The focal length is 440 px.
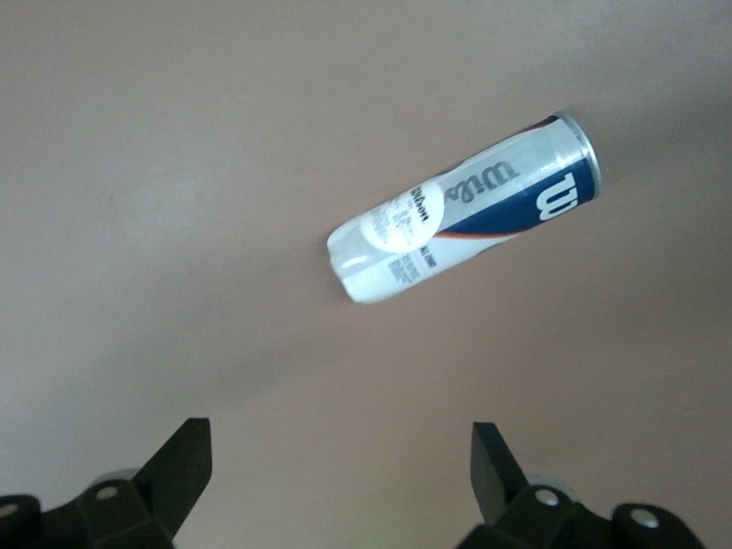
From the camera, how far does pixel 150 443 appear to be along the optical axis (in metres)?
0.510

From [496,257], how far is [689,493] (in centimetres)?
35.4

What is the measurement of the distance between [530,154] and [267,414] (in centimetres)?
37.0

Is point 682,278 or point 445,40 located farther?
point 682,278

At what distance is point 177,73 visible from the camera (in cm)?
38.0

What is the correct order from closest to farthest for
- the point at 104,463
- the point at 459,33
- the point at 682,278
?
the point at 459,33 < the point at 682,278 < the point at 104,463

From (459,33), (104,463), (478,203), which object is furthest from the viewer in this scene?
(104,463)

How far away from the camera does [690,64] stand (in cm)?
35.5

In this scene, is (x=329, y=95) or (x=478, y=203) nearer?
(x=478, y=203)

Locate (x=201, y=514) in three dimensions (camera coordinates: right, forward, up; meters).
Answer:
(-0.206, 0.540, -0.288)

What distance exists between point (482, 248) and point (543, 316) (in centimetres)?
13.0

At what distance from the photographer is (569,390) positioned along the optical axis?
455 millimetres

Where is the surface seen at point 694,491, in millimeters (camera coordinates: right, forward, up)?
(358, 485, -233)

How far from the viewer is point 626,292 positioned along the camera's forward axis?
1.372ft

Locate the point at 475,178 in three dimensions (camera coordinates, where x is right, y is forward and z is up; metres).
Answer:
(0.079, 0.332, 0.075)

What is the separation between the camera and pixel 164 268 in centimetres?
43.8

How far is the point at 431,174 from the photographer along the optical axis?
0.395 m

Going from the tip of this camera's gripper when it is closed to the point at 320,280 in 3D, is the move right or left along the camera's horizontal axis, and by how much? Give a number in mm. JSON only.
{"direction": "left", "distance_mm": 37}

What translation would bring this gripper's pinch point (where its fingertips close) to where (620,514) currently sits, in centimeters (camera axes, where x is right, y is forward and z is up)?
(6.6, -6.6, 1.0)

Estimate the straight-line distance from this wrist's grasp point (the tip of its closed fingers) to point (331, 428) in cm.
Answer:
34.0

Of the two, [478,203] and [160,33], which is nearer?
[478,203]

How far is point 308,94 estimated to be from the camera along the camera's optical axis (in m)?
0.379

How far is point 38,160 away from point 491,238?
16.43 inches

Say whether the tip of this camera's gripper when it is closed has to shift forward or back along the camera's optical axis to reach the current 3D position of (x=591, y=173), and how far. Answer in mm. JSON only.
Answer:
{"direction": "forward", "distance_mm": 151}

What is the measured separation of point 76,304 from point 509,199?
438 mm

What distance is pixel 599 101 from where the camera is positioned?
0.367m

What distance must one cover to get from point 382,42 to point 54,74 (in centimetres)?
28.8
